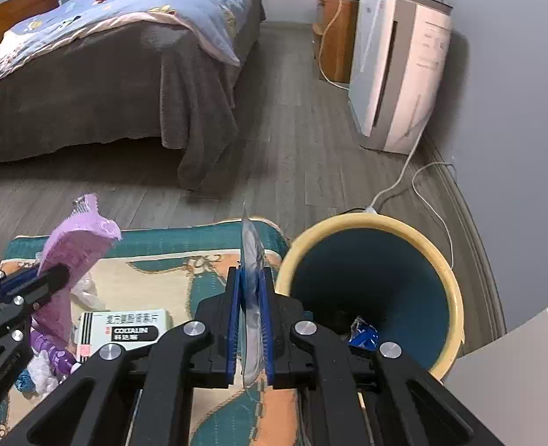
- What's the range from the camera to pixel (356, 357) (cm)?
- 7.3 centimetres
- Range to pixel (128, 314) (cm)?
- 28.0 centimetres
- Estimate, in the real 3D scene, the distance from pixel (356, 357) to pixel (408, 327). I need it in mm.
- 394 millimetres
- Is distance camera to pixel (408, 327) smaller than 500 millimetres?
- yes
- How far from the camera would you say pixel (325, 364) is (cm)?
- 6.4 centimetres
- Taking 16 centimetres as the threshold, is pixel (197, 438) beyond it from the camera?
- yes
